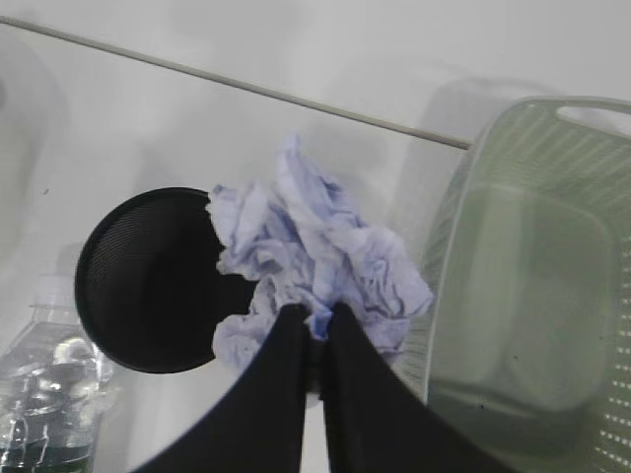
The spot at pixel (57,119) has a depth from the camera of 34 cm.
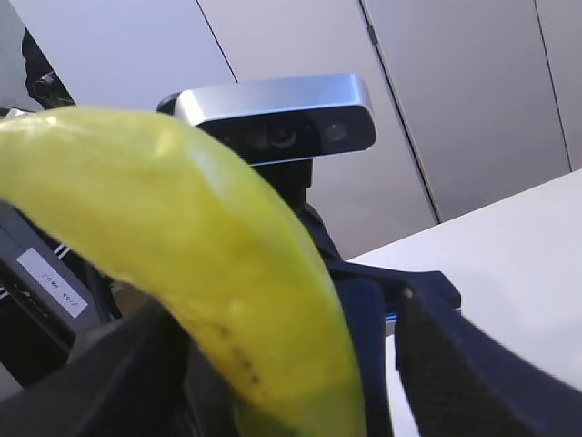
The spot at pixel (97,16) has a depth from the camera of 112 cm.
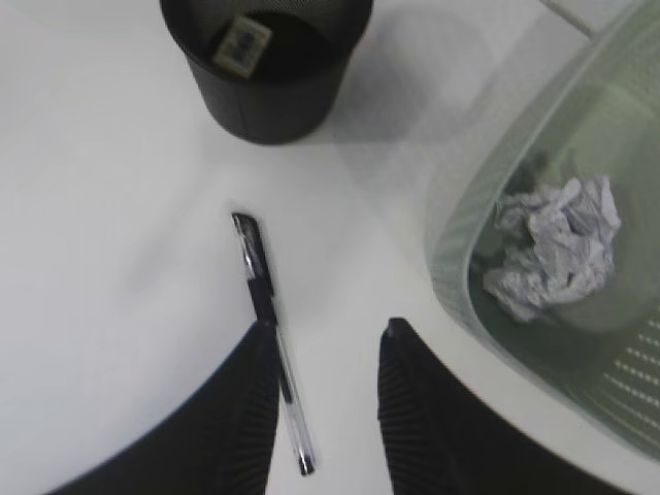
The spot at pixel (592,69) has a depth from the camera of 30 cm.
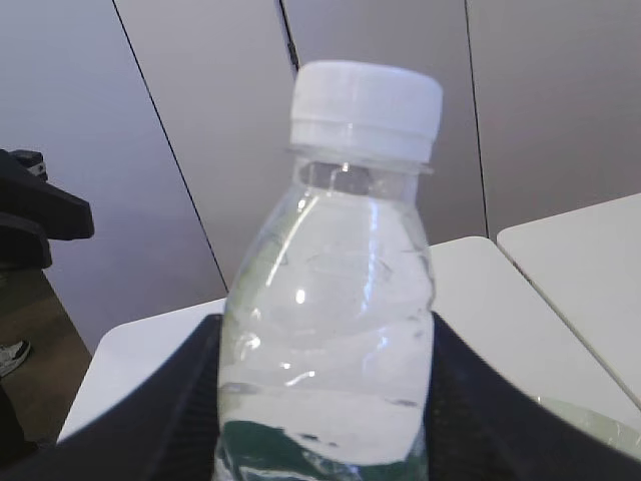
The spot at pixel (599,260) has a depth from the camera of 66 cm.
